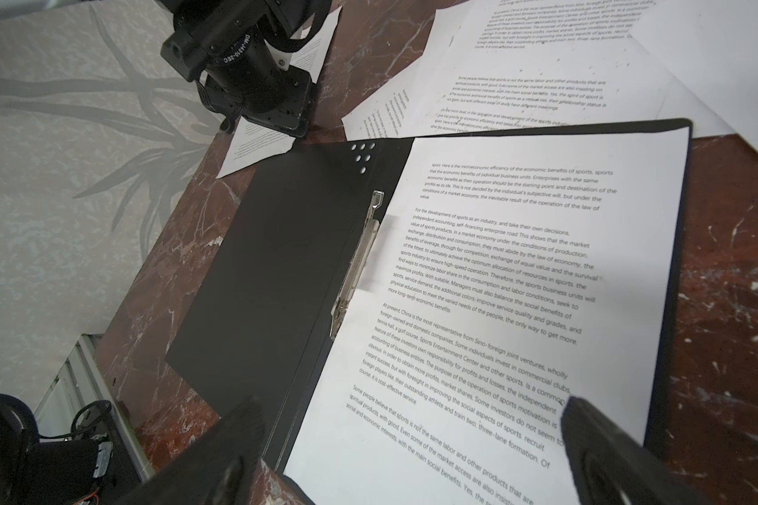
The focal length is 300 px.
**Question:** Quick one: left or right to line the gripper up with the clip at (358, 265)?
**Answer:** left

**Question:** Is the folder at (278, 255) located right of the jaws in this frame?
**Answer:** No

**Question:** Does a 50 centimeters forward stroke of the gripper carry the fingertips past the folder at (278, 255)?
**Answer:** Yes

